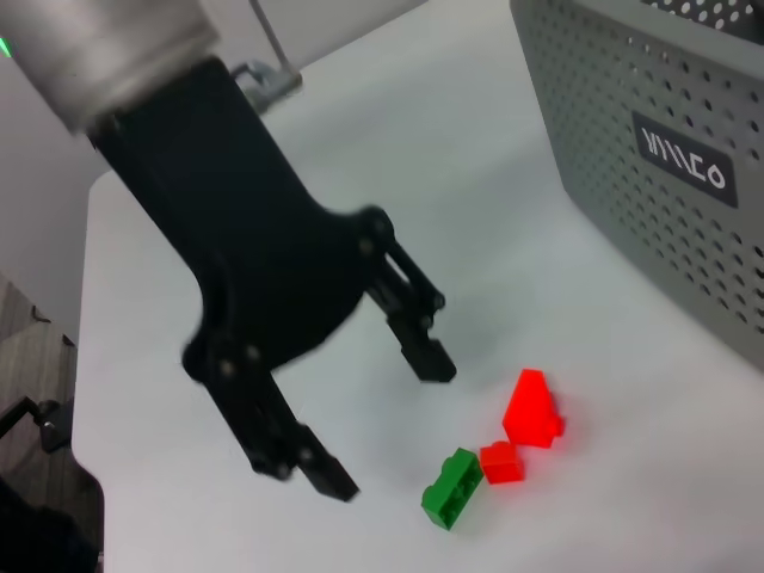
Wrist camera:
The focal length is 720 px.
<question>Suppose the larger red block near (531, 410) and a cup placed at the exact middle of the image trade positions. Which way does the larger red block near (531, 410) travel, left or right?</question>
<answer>left</answer>
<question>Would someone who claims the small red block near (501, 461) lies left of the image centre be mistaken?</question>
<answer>yes</answer>
